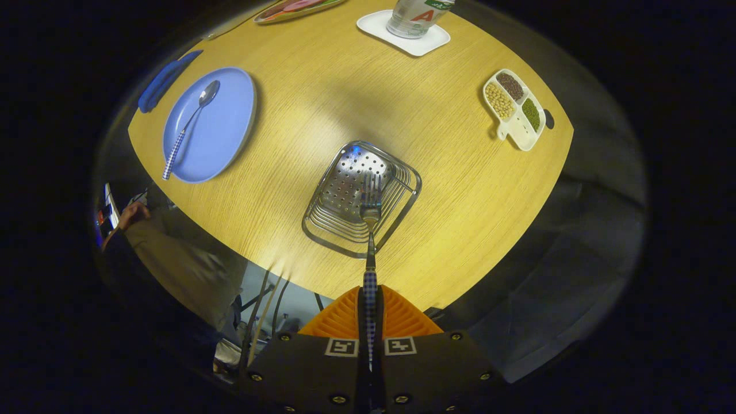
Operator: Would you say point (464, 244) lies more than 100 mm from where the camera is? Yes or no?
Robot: yes
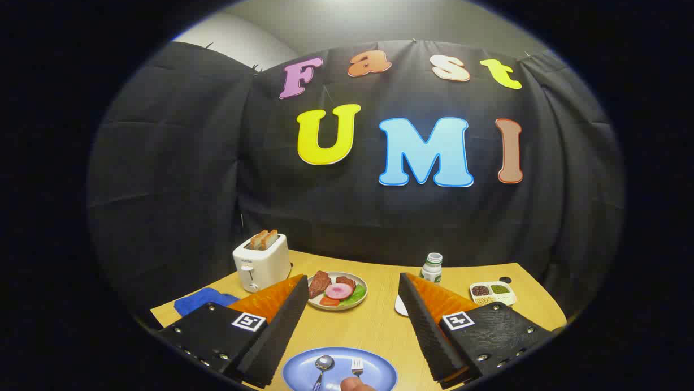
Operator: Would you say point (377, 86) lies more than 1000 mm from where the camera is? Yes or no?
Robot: no
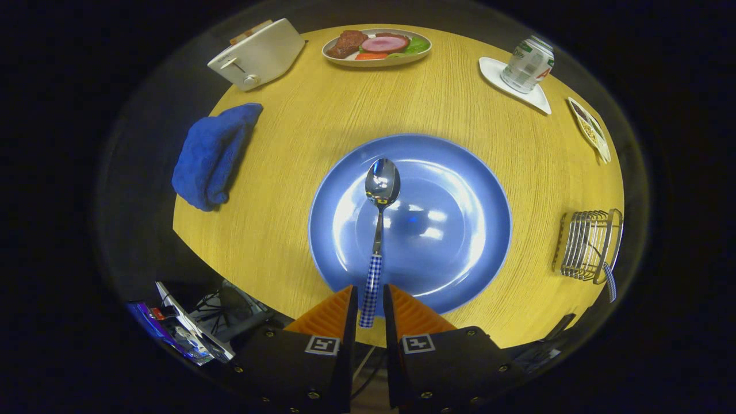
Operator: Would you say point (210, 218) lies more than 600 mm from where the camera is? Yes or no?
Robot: no
